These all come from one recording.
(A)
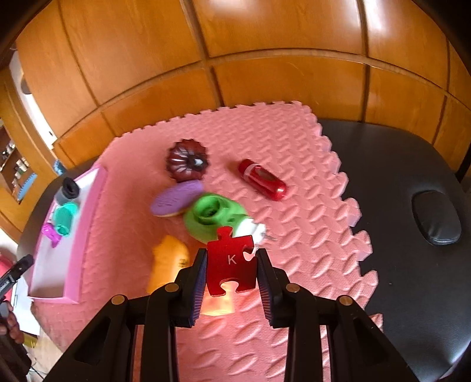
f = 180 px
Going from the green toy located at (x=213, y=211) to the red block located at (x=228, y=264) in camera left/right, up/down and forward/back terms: 1.5 cm right, 3.1 cm down and 6.0 cm back.
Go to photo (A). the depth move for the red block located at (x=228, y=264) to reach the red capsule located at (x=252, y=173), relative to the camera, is farther
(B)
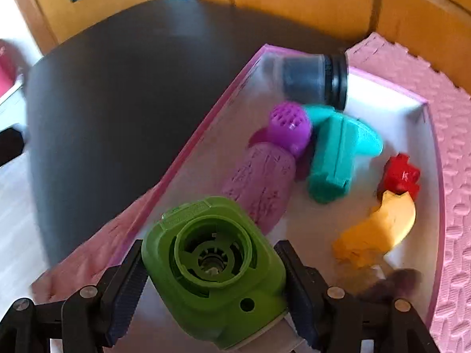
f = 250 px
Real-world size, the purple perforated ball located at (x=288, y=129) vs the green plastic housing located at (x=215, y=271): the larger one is the green plastic housing.
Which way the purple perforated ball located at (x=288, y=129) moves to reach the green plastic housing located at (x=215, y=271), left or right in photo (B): left.
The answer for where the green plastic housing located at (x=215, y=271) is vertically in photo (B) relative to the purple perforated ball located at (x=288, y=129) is down.
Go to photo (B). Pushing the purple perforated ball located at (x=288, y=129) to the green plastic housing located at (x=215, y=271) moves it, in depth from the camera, closer
